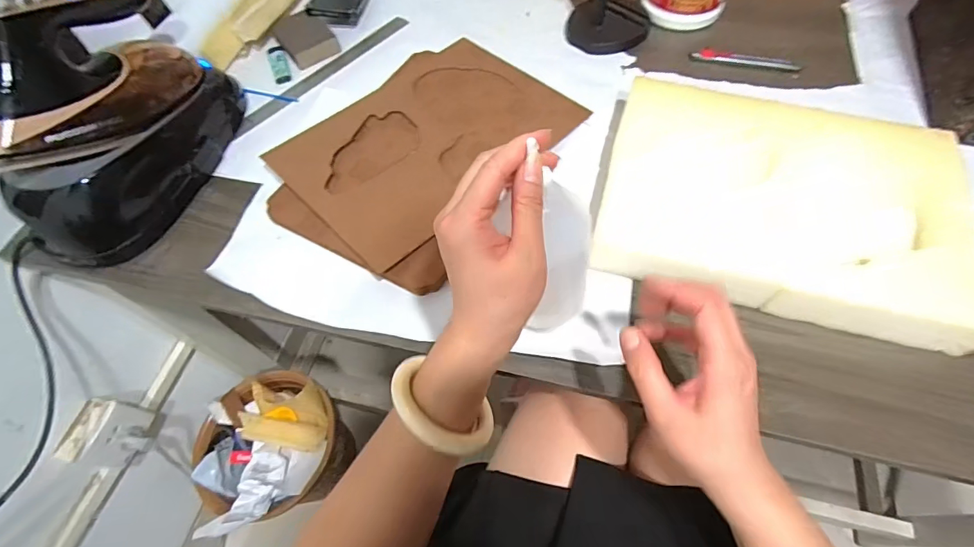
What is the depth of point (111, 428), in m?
0.641
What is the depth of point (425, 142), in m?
0.553
